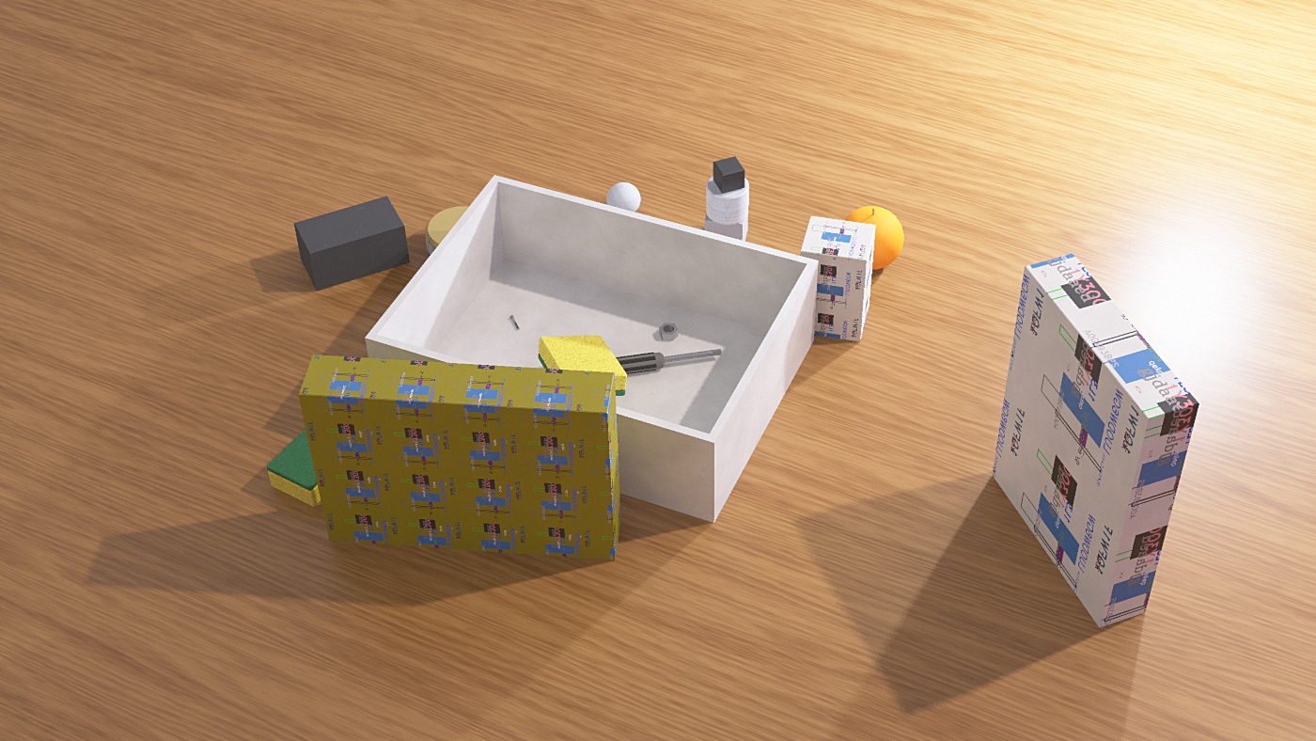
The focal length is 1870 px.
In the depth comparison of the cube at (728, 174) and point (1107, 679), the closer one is point (1107, 679).
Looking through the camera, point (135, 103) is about two hundred fifty centimetres away.
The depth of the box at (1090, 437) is one hundred seventy-five centimetres.
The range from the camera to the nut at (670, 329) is two hundred fifteen centimetres.
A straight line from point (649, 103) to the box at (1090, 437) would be ninety-four centimetres long.
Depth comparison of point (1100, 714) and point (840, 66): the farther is point (840, 66).
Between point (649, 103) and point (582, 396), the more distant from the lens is point (649, 103).
